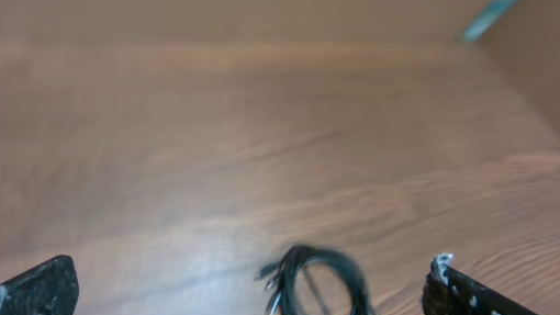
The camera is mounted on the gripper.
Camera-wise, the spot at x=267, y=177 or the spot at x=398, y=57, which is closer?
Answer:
Going with the spot at x=267, y=177.
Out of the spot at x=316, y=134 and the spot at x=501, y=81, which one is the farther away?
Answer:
That would be the spot at x=501, y=81.
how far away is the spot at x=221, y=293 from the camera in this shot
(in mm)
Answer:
446 mm, roughly.
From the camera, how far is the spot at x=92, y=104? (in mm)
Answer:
534 mm.
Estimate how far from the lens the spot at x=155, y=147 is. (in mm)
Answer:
Somewhere near 528 mm.
